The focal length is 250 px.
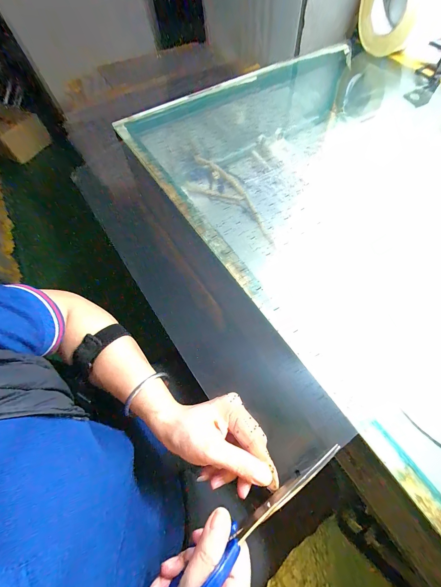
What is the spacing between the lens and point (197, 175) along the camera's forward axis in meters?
0.654

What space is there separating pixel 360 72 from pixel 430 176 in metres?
0.425

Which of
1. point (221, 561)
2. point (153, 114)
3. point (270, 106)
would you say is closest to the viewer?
point (221, 561)

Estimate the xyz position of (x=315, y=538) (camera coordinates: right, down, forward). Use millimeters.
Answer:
(306, 785, 720)

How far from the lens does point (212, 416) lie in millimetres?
235

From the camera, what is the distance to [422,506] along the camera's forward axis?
7.36 inches

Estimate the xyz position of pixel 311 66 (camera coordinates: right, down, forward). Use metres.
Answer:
(0.215, -0.524, 0.589)

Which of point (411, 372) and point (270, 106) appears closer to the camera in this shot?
point (411, 372)

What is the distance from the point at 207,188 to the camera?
63.1 cm

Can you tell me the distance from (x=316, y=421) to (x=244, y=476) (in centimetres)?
8.2

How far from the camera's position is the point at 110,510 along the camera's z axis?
0.214m

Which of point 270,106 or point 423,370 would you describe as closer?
point 423,370

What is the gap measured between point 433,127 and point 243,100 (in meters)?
0.404

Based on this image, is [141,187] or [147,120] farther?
[147,120]

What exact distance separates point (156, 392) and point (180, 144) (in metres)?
0.537

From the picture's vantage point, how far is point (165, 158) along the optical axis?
1.939 ft

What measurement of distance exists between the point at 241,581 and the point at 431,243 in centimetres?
50.4

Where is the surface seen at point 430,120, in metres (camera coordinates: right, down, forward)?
(0.455, -0.371, 0.523)

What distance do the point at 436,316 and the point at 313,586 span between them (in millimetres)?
911

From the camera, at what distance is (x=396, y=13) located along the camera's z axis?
542 mm

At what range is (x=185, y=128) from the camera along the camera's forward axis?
548 millimetres

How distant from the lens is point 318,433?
0.214 meters

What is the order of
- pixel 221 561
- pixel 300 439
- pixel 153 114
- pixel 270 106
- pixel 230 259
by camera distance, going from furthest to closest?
pixel 270 106 > pixel 153 114 > pixel 230 259 > pixel 300 439 > pixel 221 561
